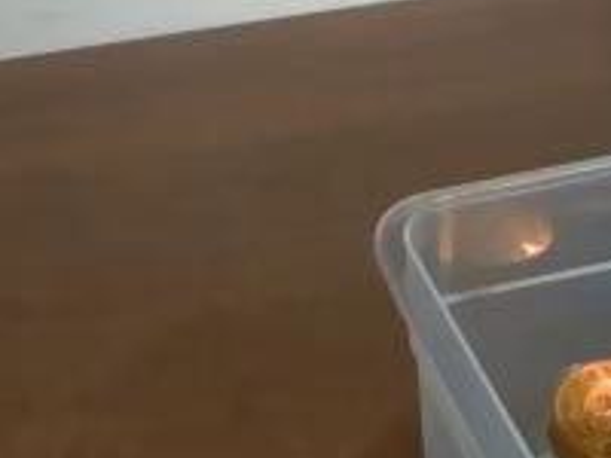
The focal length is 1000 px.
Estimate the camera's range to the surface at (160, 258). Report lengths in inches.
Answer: 16.4 inches
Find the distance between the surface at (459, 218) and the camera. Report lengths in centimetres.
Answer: 26.4 centimetres
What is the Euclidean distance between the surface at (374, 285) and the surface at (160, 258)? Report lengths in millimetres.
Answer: 91 millimetres
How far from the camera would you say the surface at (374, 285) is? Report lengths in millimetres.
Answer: 395 millimetres
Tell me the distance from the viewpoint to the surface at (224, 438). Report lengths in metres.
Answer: 0.333 metres
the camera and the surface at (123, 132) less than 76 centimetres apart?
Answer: yes
